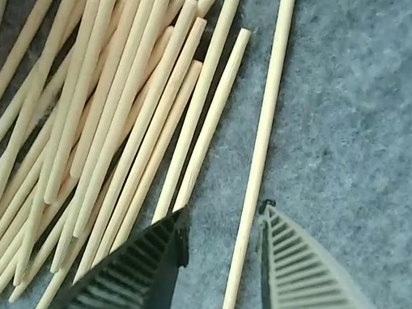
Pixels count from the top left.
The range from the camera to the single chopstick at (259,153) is 159 mm.
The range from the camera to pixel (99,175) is 171 mm.
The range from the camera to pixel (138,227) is 180 mm.
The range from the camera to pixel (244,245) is 168 mm.
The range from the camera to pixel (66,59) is 170 mm.
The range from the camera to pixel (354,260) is 161 mm.
